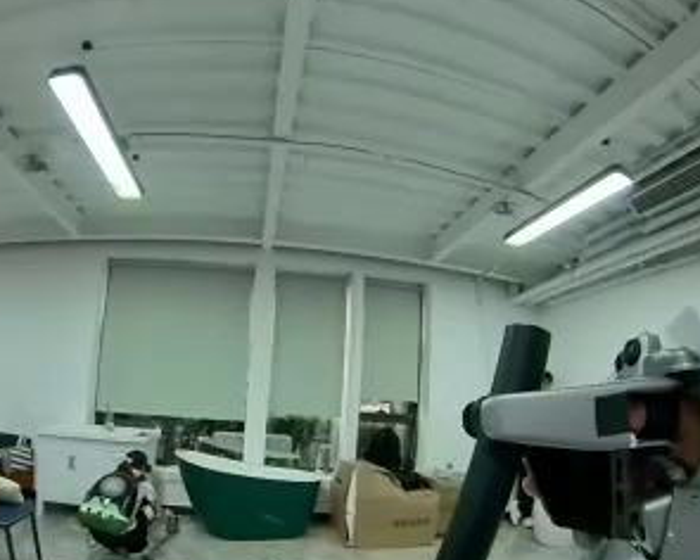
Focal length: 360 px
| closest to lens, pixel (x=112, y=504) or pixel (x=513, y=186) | pixel (x=112, y=504) |
